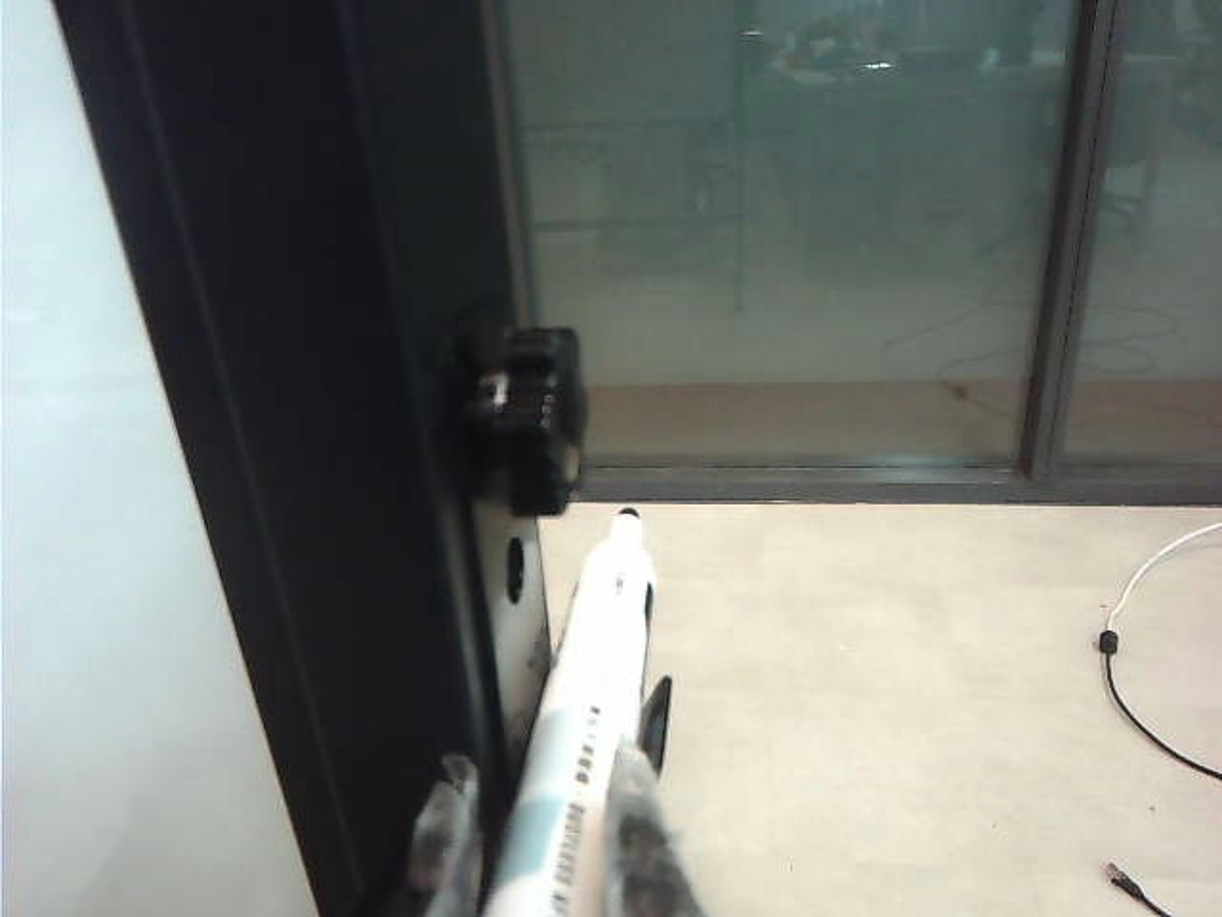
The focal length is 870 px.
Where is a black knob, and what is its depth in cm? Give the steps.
Location: (527, 409)
Edges: (528, 329), (528, 514)
Size in pixels = 514 - 329 = 185 px
True size: about 2.1 cm
Depth = focal length * true size / size in pixels = 870 * 2.1 / 185 = 9.9 cm
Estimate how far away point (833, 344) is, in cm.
175.0
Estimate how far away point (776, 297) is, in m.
1.721
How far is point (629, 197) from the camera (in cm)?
166.8
